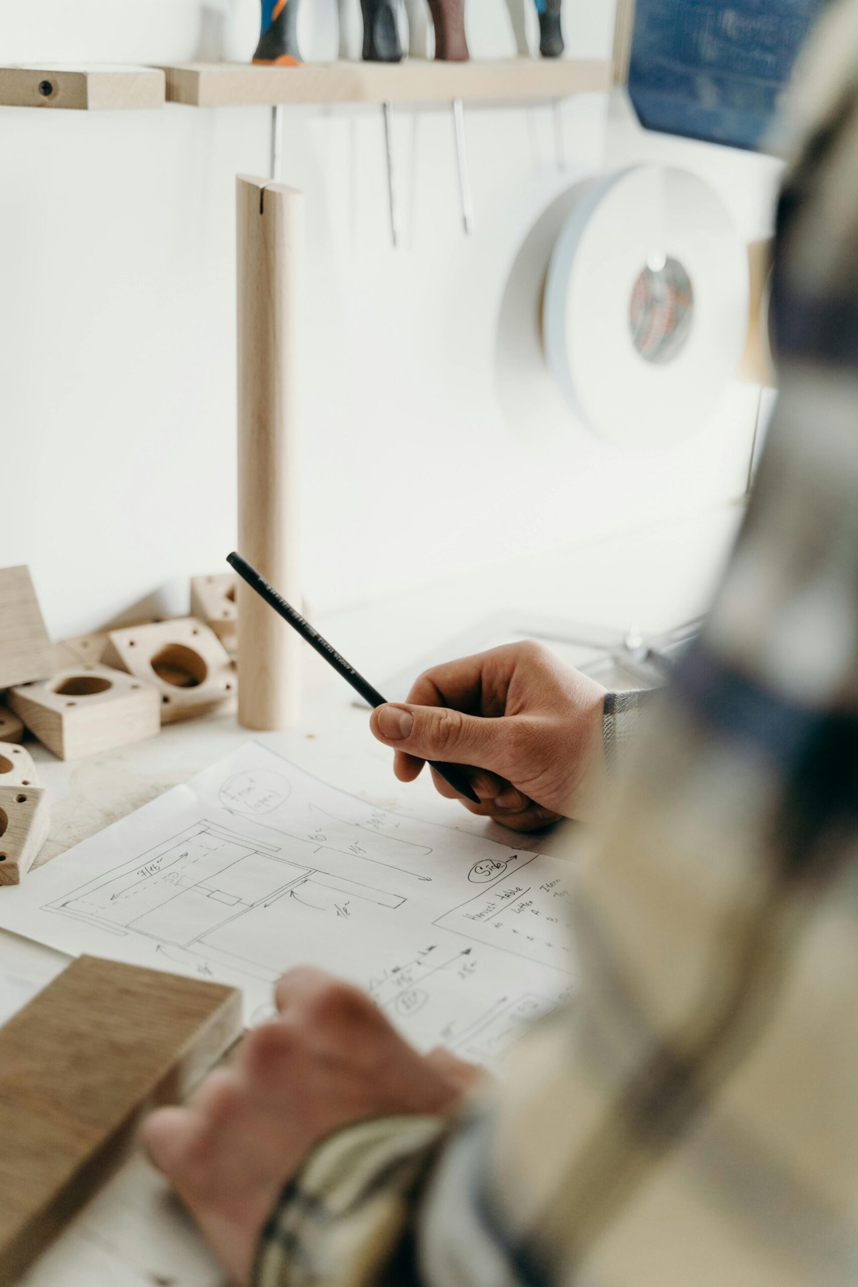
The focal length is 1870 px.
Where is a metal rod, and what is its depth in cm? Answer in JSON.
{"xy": [390, 172], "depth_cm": 133.6}
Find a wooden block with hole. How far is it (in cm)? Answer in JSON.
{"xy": [88, 709], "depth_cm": 115.6}
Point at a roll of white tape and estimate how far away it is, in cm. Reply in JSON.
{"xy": [646, 304], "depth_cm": 155.3}
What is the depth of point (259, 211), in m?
1.133
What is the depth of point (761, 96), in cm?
150.9
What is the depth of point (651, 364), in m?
1.571
